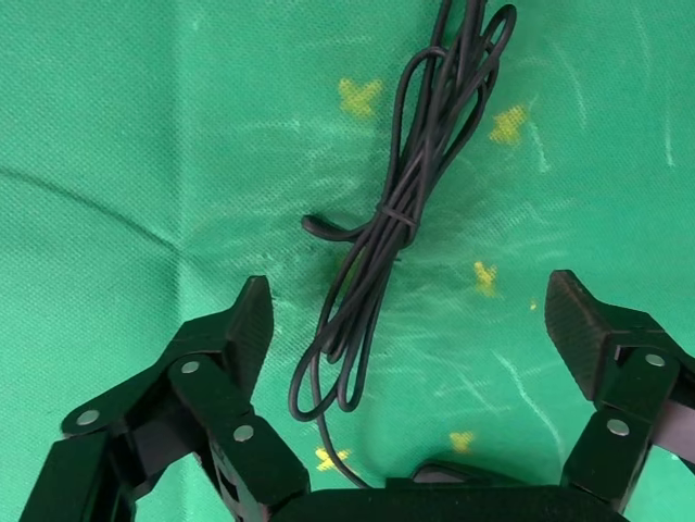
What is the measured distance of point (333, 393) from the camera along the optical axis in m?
0.19

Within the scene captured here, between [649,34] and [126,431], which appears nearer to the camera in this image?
[126,431]

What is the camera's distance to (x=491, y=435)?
0.22m

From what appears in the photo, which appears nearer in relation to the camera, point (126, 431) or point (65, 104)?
point (126, 431)

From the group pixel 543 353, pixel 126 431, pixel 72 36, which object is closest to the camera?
pixel 126 431

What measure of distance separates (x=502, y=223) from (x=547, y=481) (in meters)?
0.14

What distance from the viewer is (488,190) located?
17.8 cm

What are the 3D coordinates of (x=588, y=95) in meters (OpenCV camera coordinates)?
(0.090, -0.062, 0.172)

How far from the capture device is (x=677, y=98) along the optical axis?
0.582 feet

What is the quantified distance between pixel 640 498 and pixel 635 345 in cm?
20.6

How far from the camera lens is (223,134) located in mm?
166

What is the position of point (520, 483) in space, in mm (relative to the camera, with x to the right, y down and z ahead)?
(86, 110, 226)

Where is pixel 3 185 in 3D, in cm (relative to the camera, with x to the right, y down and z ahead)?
(-11.4, -2.5, 16.4)

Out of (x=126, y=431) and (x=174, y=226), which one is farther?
(x=174, y=226)

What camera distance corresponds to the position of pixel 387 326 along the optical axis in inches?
7.49

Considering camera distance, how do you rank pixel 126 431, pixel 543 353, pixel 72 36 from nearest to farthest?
pixel 126 431, pixel 72 36, pixel 543 353

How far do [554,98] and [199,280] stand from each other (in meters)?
0.15

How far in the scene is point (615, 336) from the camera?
0.361 feet

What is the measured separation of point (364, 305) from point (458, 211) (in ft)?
0.17

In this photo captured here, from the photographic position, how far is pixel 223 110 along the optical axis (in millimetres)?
164

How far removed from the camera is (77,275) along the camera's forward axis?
0.17m
